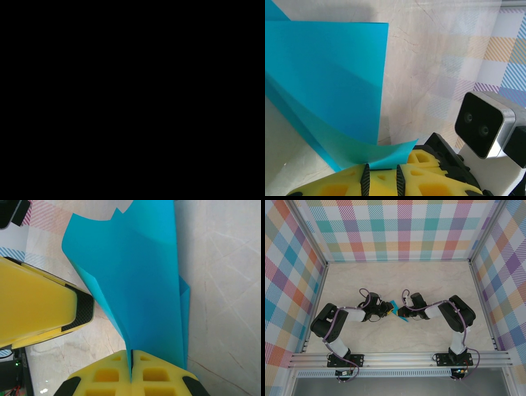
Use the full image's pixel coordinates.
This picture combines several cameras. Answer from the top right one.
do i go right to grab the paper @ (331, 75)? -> nope
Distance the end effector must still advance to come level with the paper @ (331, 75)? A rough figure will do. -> 19mm
